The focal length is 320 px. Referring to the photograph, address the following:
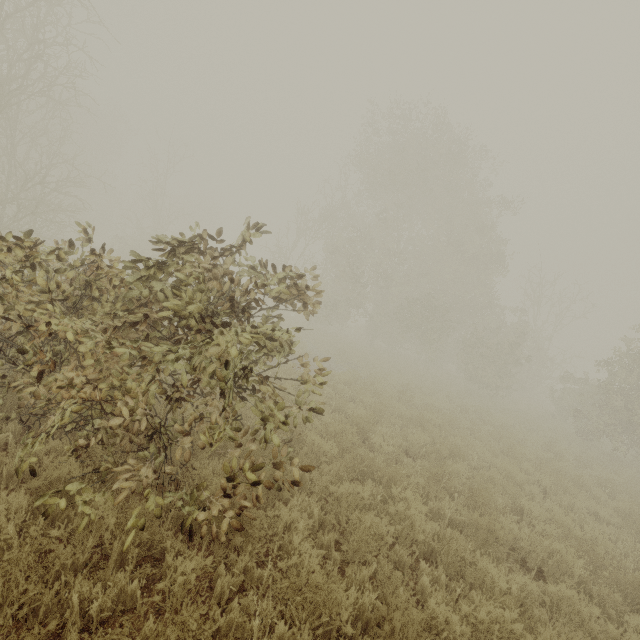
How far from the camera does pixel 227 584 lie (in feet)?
10.8

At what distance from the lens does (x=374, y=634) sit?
3445mm

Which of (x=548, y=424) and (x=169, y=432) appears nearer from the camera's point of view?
(x=169, y=432)

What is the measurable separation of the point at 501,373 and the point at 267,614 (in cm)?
2390

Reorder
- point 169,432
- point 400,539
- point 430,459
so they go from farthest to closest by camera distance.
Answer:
point 430,459, point 400,539, point 169,432

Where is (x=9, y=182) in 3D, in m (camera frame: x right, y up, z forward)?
(-15.66, 6.94, 16.14)

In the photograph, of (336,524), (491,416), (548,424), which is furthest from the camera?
(548,424)

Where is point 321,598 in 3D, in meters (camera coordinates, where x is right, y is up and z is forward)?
(0.01, -2.77, 3.19)

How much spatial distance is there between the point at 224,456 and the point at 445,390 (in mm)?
15526

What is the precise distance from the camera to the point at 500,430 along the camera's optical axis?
1220 cm

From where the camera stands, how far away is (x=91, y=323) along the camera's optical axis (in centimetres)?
373

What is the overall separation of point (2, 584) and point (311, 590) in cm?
256

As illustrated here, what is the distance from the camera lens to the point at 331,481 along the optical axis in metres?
5.74

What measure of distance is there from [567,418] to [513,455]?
13418mm

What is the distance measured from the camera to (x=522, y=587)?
4.52 m

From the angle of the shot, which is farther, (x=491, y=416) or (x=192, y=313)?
(x=491, y=416)

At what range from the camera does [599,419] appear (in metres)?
15.2

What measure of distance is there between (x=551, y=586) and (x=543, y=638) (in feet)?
4.22

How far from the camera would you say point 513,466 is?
27.3 ft

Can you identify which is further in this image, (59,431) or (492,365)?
(492,365)

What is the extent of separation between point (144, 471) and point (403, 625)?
10.3 ft

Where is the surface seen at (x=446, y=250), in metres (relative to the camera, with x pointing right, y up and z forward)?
(9.70, 5.33, 24.53)

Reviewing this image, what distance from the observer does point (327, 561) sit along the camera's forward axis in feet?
12.9
